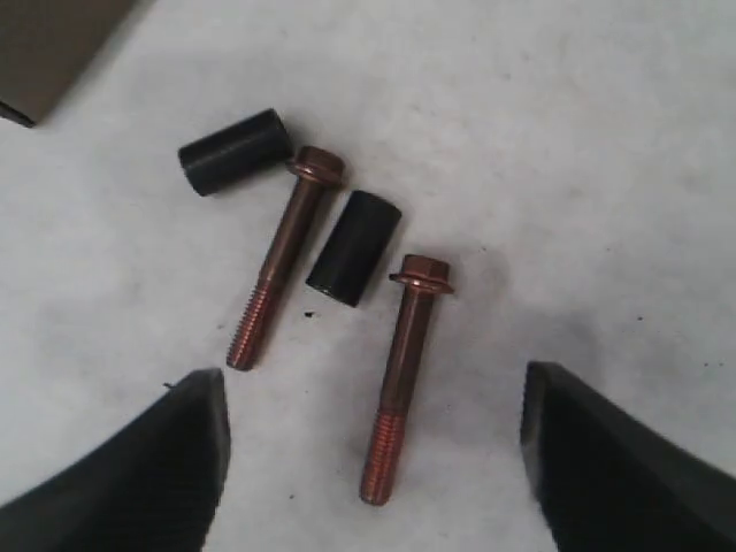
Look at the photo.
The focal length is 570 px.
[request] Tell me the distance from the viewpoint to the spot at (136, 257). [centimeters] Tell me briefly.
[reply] The distance from the camera to the spot at (136, 257) is 18.4 cm.
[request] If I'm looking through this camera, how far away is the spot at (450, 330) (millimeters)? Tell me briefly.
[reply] From the viewpoint of this photo, the spot at (450, 330) is 170 mm away.
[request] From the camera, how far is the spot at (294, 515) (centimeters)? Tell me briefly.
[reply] From the viewpoint of this photo, the spot at (294, 515) is 16.5 cm away.
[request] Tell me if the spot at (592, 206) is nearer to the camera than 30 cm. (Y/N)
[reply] Y
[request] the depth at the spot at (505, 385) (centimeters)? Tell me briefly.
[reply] The spot at (505, 385) appears at a camera distance of 16.6 cm.
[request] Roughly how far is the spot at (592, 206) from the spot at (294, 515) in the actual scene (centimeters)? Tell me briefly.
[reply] The real-world distance between the spot at (592, 206) and the spot at (294, 515) is approximately 12.7 cm.
